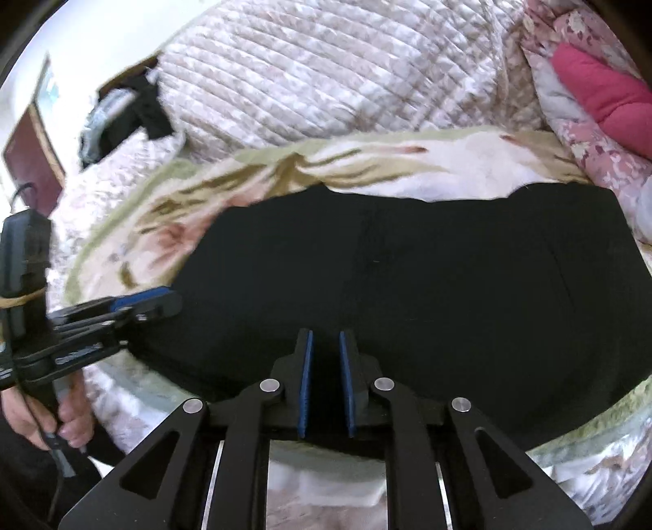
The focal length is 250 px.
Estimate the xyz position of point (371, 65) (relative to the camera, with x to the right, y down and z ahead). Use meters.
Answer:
(0.087, -0.389, 0.342)

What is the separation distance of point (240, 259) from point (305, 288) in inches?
2.87

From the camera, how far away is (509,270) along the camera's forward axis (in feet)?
0.414

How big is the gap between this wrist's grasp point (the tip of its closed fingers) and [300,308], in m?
0.036

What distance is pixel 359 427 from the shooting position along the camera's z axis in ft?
0.209

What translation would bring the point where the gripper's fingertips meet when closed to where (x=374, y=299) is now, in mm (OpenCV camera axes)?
(29, -21, 19)

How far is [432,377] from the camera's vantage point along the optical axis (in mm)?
108

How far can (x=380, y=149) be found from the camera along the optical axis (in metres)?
0.324

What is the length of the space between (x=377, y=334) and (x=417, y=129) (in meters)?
0.443

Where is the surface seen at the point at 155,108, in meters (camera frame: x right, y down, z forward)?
(-0.473, -0.463, 0.469)

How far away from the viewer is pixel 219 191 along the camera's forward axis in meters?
0.408

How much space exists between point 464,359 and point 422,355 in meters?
0.022

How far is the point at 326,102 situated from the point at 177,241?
37.9 cm

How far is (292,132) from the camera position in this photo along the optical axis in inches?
18.54

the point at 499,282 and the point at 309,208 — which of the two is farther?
the point at 309,208

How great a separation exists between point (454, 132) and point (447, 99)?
87mm

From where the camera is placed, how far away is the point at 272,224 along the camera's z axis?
22.9 cm

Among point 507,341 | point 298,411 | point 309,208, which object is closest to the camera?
point 298,411

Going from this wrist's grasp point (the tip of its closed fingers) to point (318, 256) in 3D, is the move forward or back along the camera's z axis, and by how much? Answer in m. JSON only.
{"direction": "forward", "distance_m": 0.056}

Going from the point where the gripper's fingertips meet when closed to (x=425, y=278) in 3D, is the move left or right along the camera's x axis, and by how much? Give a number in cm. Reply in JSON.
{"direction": "right", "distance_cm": 6.2}

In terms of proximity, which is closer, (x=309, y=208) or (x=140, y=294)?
(x=140, y=294)

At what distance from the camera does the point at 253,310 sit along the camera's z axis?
165mm

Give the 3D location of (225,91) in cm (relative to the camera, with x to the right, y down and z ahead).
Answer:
(-23.5, -43.5, 44.7)

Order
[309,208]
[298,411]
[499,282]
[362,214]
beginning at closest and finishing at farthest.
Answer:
[298,411] → [499,282] → [362,214] → [309,208]

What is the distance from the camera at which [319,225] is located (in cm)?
21.0

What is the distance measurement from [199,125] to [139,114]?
21.3 cm

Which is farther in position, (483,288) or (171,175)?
(171,175)
